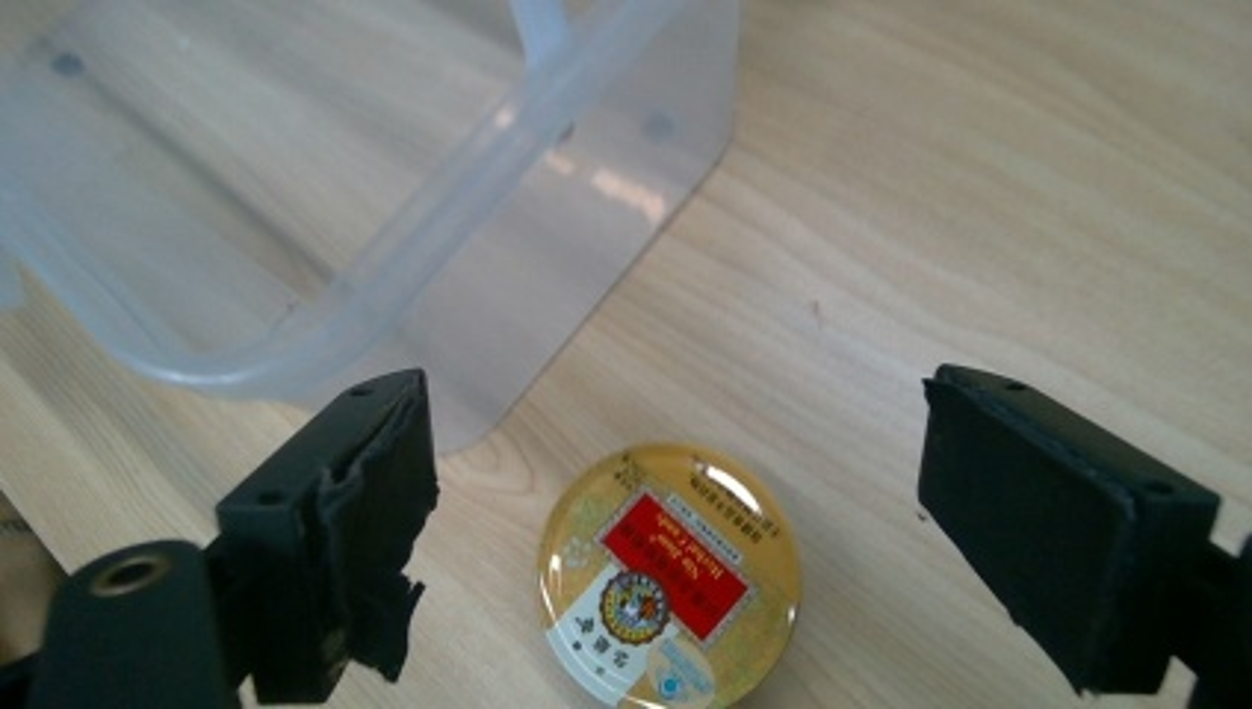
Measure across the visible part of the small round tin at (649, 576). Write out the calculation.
True size ≈ 6.7 cm
Edge pixels: (538, 576), (798, 576)
Size in pixels = 798 − 538 = 260 px
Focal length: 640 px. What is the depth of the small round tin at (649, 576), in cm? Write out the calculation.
Depth = focal length × true size / size in pixels = 640 × 6.7 / 260 = 16.5 cm
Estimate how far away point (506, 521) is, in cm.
19.8
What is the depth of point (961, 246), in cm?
21.2
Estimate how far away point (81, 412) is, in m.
0.232
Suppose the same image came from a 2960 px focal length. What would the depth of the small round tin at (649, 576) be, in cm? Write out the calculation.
Depth = focal length × true size / size in pixels = 2960 × 6.7 / 260 = 76.3 cm
